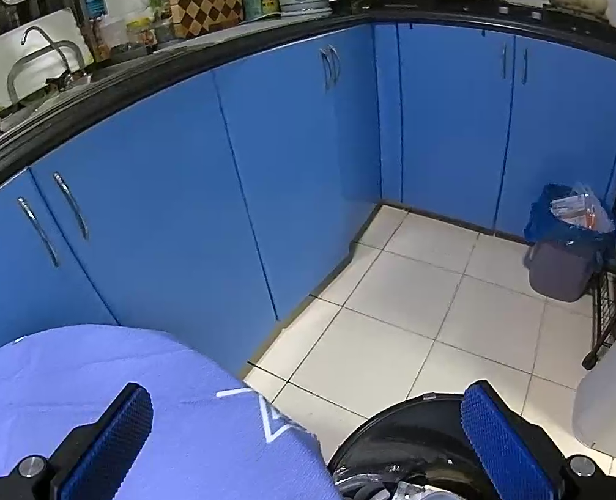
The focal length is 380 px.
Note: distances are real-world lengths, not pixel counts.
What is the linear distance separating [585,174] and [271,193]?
97.1 centimetres

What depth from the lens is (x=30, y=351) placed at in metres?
0.327

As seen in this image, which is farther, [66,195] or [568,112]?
[568,112]

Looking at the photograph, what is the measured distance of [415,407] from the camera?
0.316m

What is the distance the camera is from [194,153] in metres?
0.641

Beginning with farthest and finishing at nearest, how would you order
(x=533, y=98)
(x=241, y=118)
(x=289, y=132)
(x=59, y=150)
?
1. (x=533, y=98)
2. (x=289, y=132)
3. (x=241, y=118)
4. (x=59, y=150)

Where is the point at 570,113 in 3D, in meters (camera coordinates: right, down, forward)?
(0.777, -0.428, 0.877)

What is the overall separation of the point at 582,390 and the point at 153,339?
98.2 cm

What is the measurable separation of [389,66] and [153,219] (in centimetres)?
94.0

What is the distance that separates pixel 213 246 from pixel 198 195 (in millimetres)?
117

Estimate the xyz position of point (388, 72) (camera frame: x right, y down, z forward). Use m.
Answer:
(0.266, -0.602, 1.154)

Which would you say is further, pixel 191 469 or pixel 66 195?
pixel 66 195

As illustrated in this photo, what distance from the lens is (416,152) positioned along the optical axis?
1.287 metres

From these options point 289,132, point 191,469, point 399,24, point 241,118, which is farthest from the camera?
point 399,24

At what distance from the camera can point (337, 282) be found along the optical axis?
47.98 inches

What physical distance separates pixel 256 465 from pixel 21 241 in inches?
16.56

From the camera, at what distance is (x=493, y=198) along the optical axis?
47.65 inches

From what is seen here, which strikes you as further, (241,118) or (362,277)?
(362,277)

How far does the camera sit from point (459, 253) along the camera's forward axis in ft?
4.115

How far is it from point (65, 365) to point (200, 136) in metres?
0.464

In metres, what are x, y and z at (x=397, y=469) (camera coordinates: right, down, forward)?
(0.124, 0.298, 0.443)

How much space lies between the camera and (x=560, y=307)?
1.006 metres

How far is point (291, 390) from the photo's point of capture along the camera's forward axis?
3.016 feet
